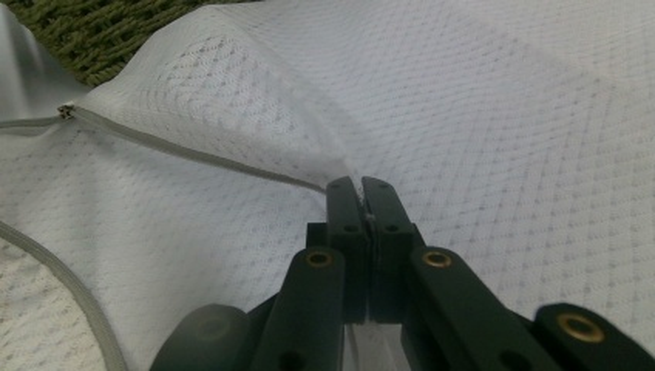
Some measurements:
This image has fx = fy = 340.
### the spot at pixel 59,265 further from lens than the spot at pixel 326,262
Yes.

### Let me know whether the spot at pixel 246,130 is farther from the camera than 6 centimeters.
Yes.

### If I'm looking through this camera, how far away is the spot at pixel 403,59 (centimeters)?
18.4 centimeters.

